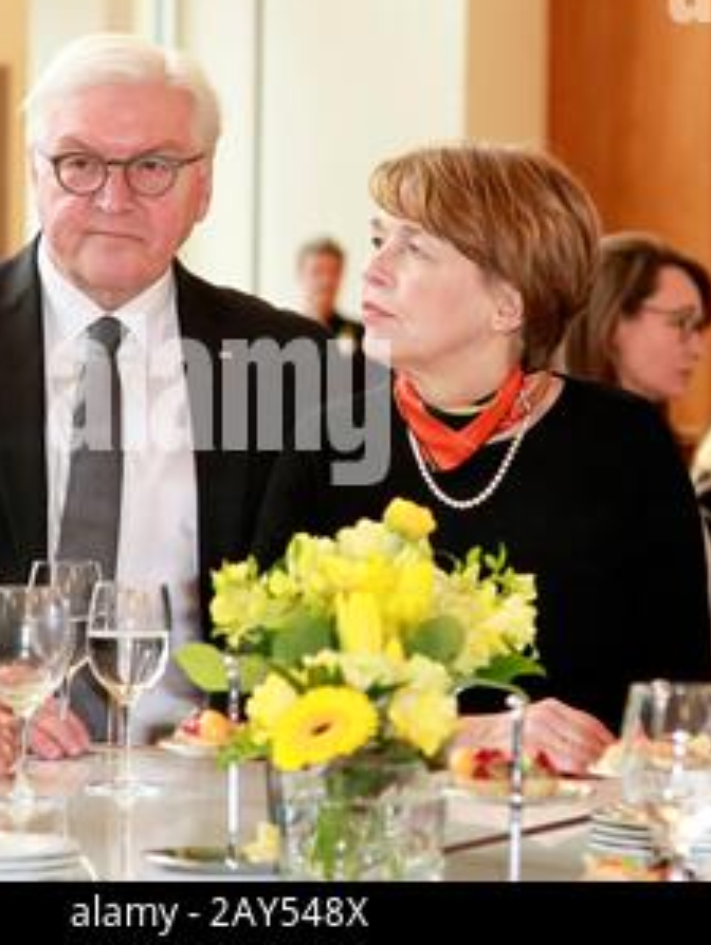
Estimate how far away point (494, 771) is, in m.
3.224
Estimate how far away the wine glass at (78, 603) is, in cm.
328.5
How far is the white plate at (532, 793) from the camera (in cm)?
320.3
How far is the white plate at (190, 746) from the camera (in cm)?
355.1
